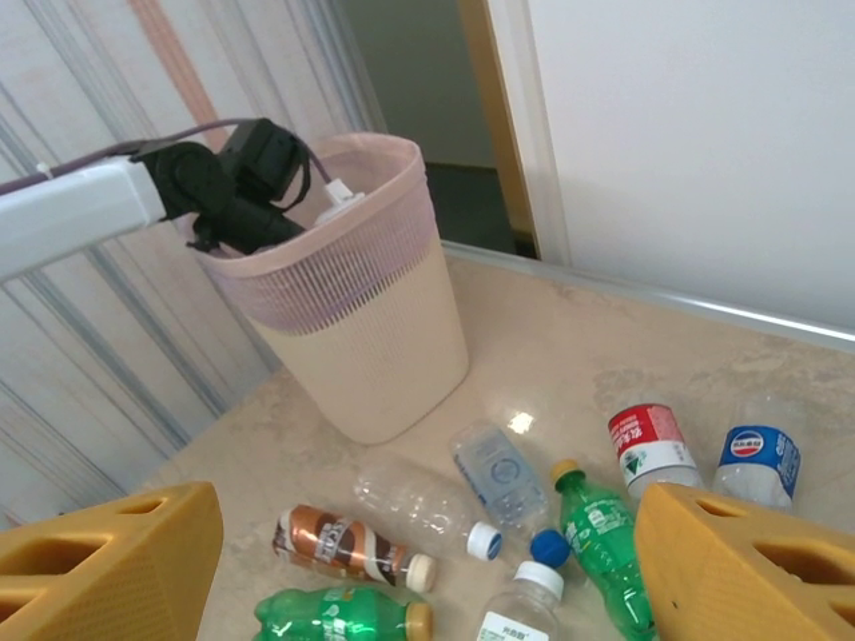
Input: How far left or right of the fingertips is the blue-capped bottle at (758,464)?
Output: Right by 27.4 cm
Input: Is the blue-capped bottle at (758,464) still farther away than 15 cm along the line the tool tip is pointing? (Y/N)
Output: Y
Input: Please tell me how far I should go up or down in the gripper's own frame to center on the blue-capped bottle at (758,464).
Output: Down by 23.2 cm
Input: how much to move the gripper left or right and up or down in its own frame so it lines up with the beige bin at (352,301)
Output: Left by 7.8 cm and down by 14.9 cm
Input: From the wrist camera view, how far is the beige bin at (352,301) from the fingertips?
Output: 43.9 cm
